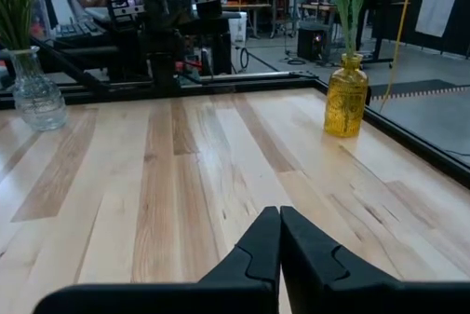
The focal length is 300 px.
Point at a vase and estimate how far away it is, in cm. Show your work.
Location: (349, 80)
Edge pixels: (339, 136), (353, 56)
Apparent size = √((353 - 339)² + (136 - 56)²) = 81 px
Real size ≈ 12.6 cm
Distance from the camera = focal length · real size / apparent size = 300 · 12.6 / 81 = 46.7 cm
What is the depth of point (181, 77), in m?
0.708
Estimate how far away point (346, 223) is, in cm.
31.8
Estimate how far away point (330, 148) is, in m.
0.455
